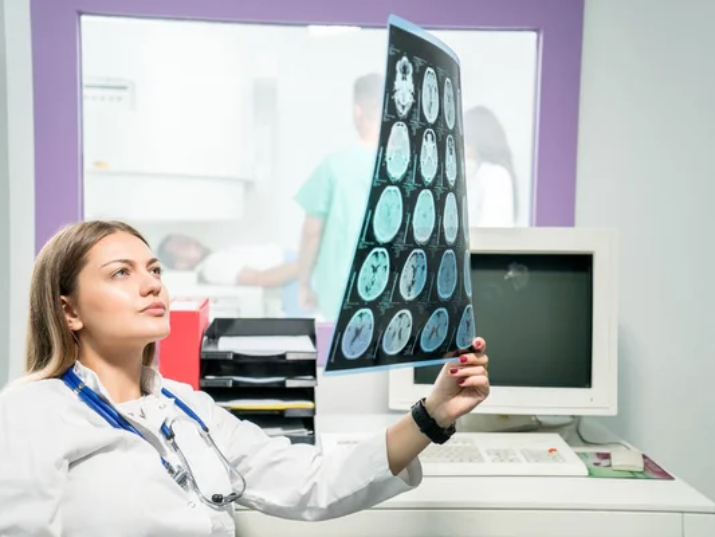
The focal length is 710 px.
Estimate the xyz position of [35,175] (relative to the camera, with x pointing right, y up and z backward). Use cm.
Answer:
(-89, 26, -198)

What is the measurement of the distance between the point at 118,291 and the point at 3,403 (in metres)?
0.24

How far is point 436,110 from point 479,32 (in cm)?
118

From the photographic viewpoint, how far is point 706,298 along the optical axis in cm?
202

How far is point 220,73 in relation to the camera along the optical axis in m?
2.06

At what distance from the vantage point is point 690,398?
205cm

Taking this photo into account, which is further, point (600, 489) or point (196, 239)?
point (196, 239)

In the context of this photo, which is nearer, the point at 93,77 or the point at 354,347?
the point at 354,347

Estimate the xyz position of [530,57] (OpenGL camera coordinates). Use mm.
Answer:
(508, 620, -2079)

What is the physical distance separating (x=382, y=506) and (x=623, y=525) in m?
0.48

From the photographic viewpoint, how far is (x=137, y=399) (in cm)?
125

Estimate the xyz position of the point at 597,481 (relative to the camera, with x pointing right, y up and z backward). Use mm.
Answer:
(520, -460, -1531)

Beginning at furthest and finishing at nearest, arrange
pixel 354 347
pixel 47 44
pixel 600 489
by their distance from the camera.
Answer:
pixel 47 44, pixel 600 489, pixel 354 347

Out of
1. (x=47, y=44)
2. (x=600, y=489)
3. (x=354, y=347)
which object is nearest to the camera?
(x=354, y=347)

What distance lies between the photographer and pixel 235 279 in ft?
6.91

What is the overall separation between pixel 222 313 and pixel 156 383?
81cm

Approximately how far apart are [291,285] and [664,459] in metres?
1.20

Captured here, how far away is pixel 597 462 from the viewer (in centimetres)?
164

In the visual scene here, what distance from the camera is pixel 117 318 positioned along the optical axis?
1164 mm

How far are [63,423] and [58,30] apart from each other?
1307 mm

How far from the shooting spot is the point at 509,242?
169 cm

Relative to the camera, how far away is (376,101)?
211 centimetres
